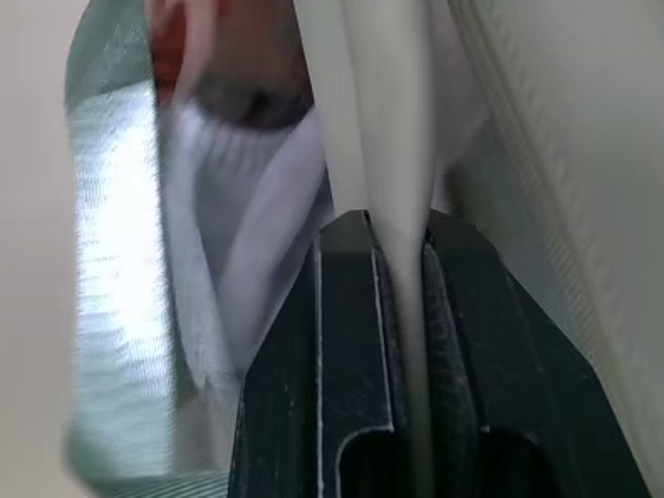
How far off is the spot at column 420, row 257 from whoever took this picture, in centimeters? About 7.8 cm.
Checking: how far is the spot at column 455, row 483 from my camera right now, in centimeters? The spot at column 455, row 483 sits about 6.4 cm away.
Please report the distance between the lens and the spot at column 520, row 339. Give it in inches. Approximately 2.6 in.
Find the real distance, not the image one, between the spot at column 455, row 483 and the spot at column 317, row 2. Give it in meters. roughly 0.067 m
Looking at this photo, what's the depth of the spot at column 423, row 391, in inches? I'd say 2.8 in.
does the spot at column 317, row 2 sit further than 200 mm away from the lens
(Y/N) N
